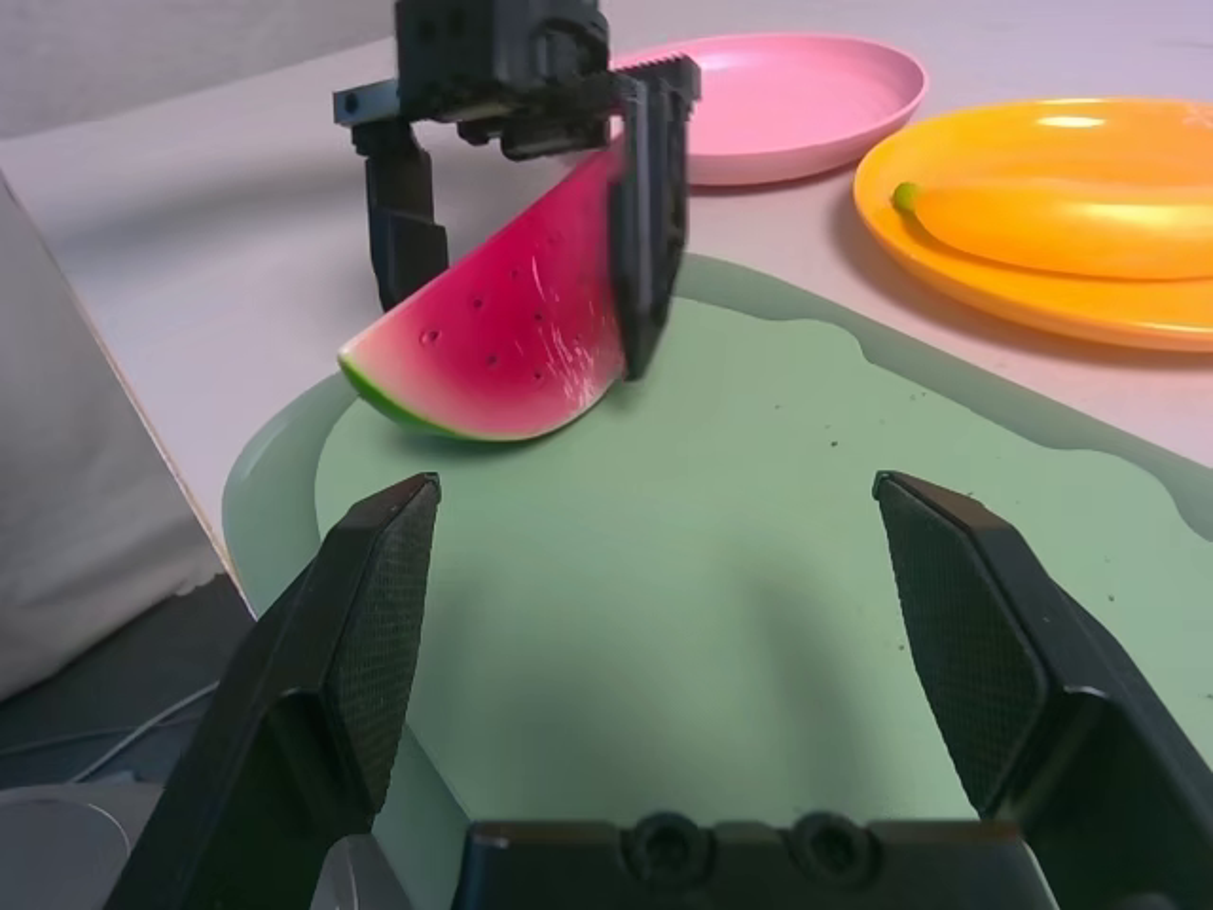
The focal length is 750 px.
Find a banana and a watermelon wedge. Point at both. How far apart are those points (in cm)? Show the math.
Banana: pixel (1134, 232), depth ≈ 25.5 cm
Watermelon wedge: pixel (503, 349), depth ≈ 22.7 cm
Offset across the image ≈ 21.9 cm
Depth offset = 25.5 - 22.7 = 2.8 cm
Distance = √(offset across the image² + depth offset²) = √(21.9² + 2.8²) = 22.1 cm
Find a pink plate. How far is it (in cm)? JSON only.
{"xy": [793, 105], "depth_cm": 42.8}
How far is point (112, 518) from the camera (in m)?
1.032
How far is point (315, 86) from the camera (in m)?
0.583
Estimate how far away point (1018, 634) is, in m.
0.084
